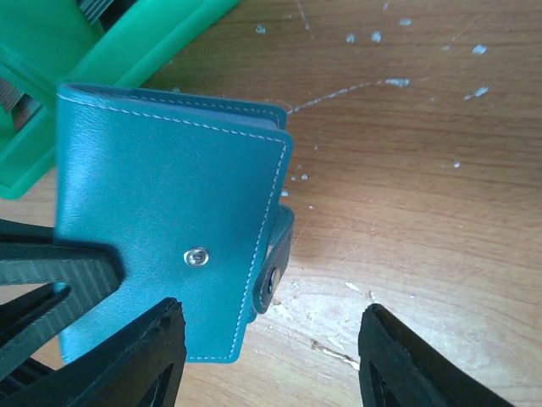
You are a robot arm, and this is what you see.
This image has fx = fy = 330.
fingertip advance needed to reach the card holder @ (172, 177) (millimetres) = 28
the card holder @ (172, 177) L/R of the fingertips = left
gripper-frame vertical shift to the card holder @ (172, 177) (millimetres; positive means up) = 30
